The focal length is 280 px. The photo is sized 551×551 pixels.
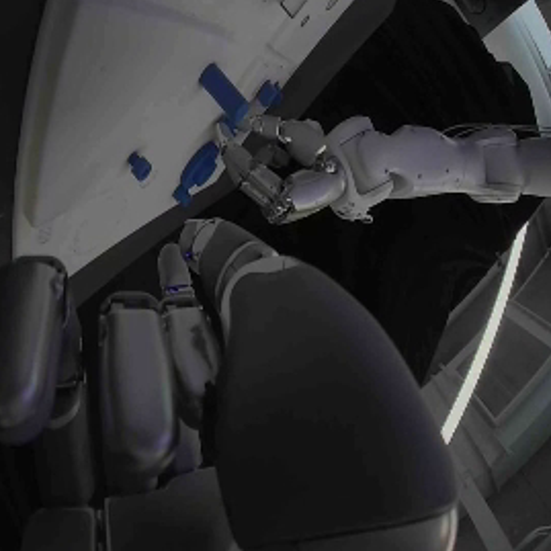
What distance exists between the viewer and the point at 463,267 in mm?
1299

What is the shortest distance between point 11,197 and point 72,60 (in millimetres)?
80

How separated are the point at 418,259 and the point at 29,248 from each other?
1.40m

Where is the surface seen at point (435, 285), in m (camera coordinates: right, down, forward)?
(0.817, 0.031, 1.294)

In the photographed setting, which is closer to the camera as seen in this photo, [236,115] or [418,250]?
[236,115]

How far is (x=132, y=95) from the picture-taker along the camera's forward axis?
0.12 m

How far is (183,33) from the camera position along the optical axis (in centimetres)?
12.5

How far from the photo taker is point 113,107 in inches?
4.62

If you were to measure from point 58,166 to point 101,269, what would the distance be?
23.7cm

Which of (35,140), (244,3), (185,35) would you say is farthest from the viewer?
(244,3)

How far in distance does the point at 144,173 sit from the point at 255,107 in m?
0.22

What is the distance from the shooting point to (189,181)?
33.2cm

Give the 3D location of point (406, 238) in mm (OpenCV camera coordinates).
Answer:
(607, -142, 1211)

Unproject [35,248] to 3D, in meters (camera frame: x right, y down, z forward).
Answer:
(-0.164, -0.018, 0.146)

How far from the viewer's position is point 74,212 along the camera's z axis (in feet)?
0.54

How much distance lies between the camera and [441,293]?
1.32m

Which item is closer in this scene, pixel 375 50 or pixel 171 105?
pixel 171 105

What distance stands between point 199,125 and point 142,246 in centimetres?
22.5

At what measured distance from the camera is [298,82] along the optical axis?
0.46 m

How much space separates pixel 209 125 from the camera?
27.5 cm

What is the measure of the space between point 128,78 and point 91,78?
0.03 m

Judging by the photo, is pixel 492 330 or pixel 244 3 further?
pixel 492 330

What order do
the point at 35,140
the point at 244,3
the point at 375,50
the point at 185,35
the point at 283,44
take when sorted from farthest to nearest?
the point at 375,50 → the point at 283,44 → the point at 244,3 → the point at 185,35 → the point at 35,140
